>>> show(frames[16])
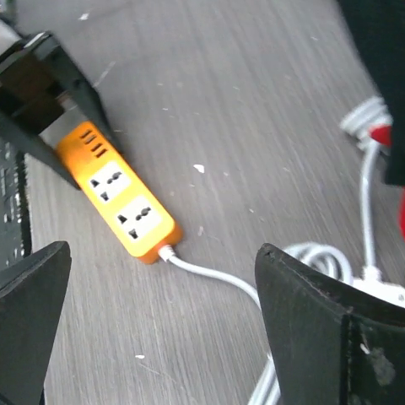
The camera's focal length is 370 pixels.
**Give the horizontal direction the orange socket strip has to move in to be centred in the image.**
right

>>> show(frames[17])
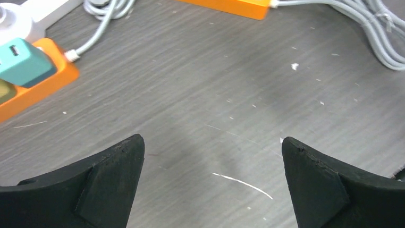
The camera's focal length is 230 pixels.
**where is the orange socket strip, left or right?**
left

